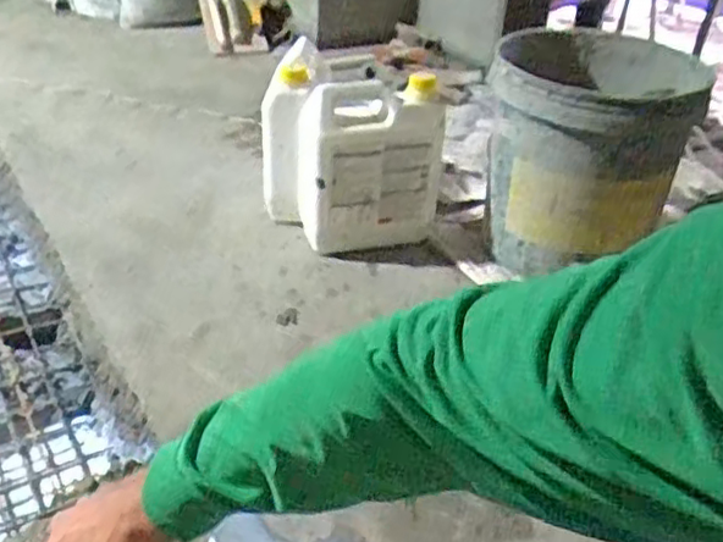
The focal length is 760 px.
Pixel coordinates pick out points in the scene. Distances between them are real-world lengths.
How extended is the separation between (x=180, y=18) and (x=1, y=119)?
70.6 cm

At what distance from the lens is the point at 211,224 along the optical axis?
1.189 m

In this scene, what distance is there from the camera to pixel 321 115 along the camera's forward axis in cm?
107.2

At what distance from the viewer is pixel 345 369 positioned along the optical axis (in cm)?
40.5

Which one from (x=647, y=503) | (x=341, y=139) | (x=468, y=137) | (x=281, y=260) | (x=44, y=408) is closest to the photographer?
(x=647, y=503)

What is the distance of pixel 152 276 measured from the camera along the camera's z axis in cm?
111.5

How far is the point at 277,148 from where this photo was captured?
1.184 m

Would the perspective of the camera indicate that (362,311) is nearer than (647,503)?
No

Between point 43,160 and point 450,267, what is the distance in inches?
30.18

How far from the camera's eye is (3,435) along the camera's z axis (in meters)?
0.903

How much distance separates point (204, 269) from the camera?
45.03 inches

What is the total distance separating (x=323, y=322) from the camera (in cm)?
104.8

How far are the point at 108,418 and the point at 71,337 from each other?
0.187m

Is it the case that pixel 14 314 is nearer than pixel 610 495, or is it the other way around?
pixel 610 495

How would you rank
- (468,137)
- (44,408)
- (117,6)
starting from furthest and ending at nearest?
(117,6) > (468,137) > (44,408)

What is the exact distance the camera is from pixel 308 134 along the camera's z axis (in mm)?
1123

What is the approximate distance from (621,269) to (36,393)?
0.858 m

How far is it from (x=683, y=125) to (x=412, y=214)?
407 millimetres

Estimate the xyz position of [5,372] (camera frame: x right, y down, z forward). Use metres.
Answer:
(-0.468, 0.134, 0.995)

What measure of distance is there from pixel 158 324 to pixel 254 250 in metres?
0.203

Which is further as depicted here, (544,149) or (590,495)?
(544,149)

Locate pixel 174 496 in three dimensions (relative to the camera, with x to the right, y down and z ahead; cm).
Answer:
(-12.1, 14.6, 49.1)

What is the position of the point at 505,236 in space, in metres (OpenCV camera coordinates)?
(0.216, -0.052, 1.151)
